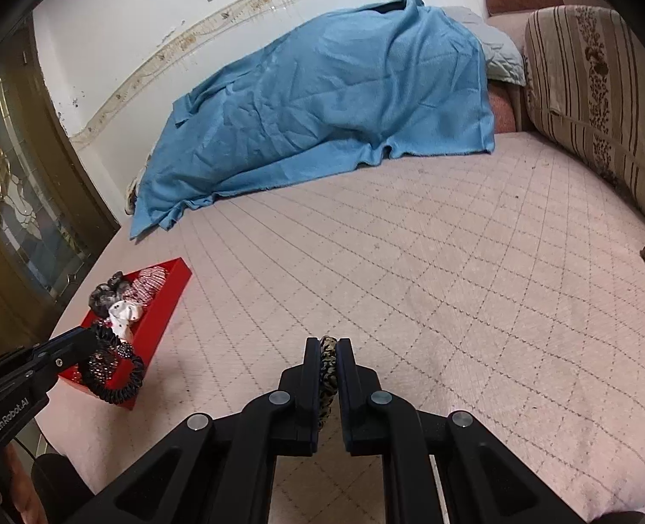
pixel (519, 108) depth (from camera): 43.0cm
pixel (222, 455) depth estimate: 5.9cm
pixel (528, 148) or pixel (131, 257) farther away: pixel (131, 257)
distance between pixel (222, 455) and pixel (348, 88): 56.2cm
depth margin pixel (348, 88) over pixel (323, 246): 11.1cm
